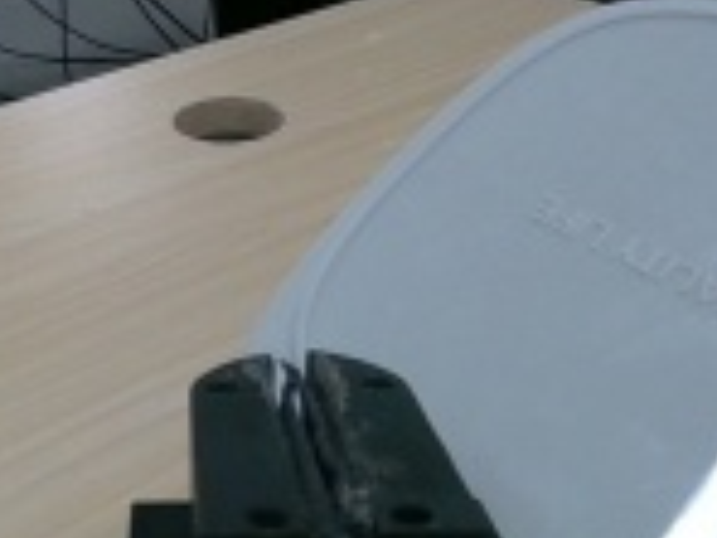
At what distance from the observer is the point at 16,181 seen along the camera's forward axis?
0.415m

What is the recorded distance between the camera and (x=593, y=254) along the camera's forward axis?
131 millimetres

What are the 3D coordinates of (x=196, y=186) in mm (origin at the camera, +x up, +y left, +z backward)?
(32, 65, -418)

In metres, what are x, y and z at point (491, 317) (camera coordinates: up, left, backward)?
(-0.006, -0.015, -0.128)

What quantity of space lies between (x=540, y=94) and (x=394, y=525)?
9.3cm

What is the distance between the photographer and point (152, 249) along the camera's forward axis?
1.231 ft

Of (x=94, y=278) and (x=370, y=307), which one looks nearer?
(x=370, y=307)

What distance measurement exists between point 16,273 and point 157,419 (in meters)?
0.096

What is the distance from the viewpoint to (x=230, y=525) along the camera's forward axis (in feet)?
0.258

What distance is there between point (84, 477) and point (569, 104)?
0.173 m

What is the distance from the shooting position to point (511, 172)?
5.61 inches

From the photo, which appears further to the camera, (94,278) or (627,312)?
(94,278)

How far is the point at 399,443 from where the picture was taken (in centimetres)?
9.2

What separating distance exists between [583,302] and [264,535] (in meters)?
0.061

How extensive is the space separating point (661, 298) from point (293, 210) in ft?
0.941

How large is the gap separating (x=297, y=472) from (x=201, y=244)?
292 mm

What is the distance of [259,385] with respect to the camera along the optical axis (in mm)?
113

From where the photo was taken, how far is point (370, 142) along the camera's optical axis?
0.460 m

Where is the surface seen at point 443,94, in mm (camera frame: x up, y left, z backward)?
(80, -37, -507)

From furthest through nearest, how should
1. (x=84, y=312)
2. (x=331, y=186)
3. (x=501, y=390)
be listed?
(x=331, y=186) → (x=84, y=312) → (x=501, y=390)

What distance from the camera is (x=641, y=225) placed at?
0.133m

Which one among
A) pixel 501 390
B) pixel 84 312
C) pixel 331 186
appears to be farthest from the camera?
pixel 331 186

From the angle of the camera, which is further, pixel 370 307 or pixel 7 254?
pixel 7 254
